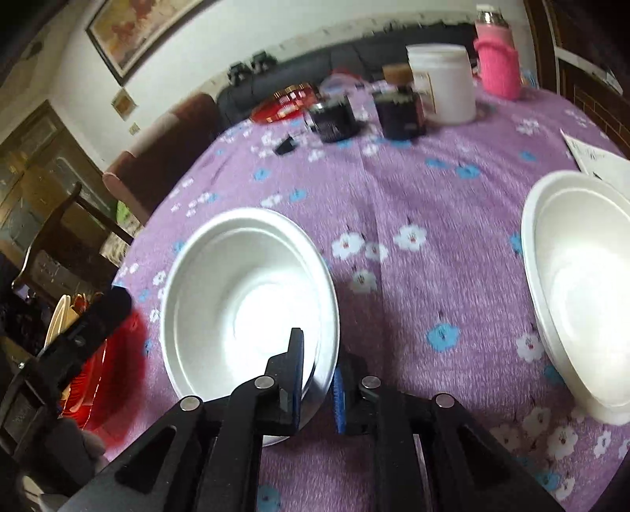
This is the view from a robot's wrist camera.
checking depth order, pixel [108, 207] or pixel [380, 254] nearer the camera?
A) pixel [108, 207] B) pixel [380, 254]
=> B)
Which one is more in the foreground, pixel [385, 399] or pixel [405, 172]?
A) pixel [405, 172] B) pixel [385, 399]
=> B)
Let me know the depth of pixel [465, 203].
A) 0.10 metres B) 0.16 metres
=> B)
